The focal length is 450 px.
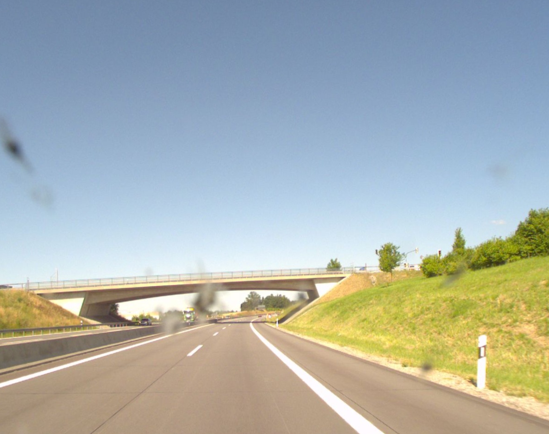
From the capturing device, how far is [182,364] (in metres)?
13.3

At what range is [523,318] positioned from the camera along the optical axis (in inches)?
683

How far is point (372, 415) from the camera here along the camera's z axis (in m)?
6.25

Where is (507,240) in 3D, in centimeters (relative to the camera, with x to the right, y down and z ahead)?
(1580, 183, 3302)

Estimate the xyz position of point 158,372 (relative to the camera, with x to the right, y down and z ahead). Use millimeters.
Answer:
(-3142, 4070, 11242)

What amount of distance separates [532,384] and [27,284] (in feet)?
240

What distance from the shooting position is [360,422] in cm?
611

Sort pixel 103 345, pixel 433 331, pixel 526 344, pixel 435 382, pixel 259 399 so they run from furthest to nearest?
1. pixel 433 331
2. pixel 103 345
3. pixel 526 344
4. pixel 435 382
5. pixel 259 399

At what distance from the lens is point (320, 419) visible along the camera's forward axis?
6118mm

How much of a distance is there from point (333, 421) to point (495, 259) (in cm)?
3132

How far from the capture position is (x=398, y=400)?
7626 mm

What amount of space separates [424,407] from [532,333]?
1088 cm

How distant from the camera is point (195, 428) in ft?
17.9

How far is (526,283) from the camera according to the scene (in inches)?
837

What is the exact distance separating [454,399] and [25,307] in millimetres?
61008

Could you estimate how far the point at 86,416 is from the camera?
601 centimetres

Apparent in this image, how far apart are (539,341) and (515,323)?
237 cm

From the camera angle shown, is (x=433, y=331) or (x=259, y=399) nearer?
(x=259, y=399)

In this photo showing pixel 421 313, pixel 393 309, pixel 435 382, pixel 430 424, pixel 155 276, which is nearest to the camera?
pixel 430 424

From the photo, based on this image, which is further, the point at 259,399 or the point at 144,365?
the point at 144,365

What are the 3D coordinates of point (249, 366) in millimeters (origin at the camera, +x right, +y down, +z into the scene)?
(-766, 4315, 12596)

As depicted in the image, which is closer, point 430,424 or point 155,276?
point 430,424

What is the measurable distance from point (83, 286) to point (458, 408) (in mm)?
76272
